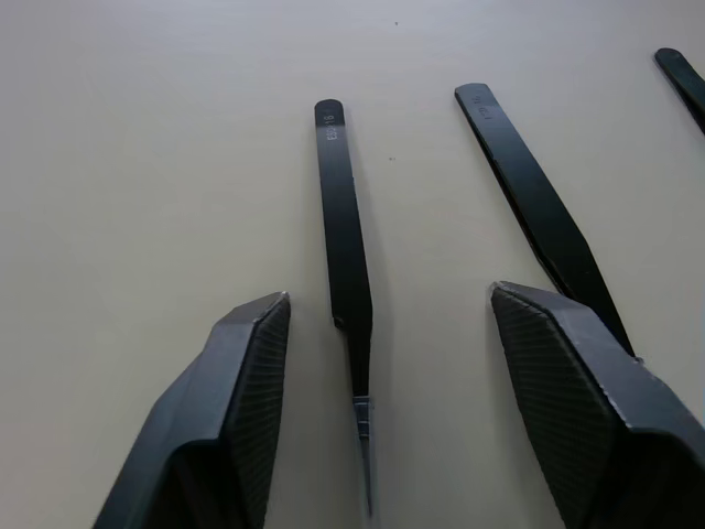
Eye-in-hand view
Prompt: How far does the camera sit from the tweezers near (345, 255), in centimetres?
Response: 10.7 cm

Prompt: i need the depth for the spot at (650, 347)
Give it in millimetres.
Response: 94 mm

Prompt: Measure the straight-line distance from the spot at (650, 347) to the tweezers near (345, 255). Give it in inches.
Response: 2.8 in

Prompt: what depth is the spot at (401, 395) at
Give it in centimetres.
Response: 9.2 cm

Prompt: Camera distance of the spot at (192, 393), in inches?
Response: 2.5 in

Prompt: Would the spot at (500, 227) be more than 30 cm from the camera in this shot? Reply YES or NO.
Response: NO

